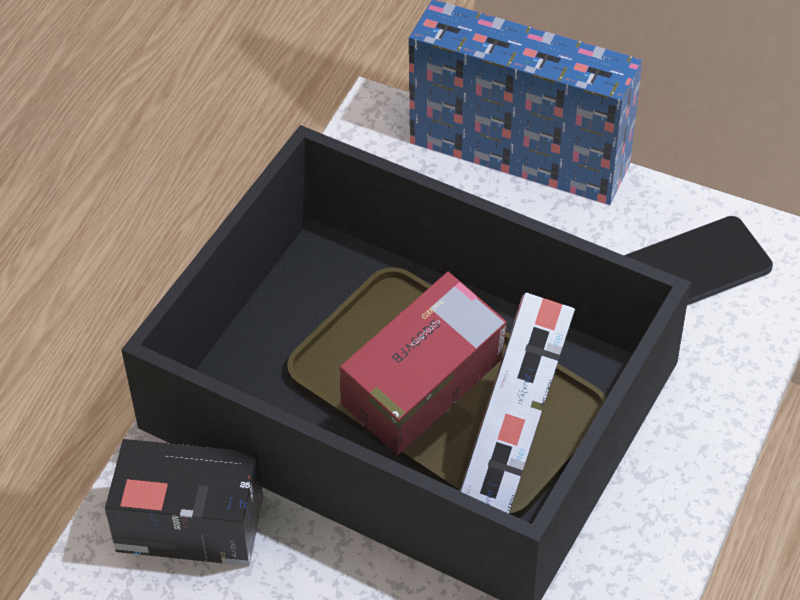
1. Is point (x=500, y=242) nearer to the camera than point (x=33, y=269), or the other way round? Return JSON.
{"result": "point (x=500, y=242)"}
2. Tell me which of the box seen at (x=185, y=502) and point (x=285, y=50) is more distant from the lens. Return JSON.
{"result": "point (x=285, y=50)"}
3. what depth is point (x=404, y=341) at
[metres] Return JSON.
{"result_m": 1.60}
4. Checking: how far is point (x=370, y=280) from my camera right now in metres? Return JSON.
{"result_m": 1.83}
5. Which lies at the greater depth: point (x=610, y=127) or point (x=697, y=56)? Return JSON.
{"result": "point (x=697, y=56)"}
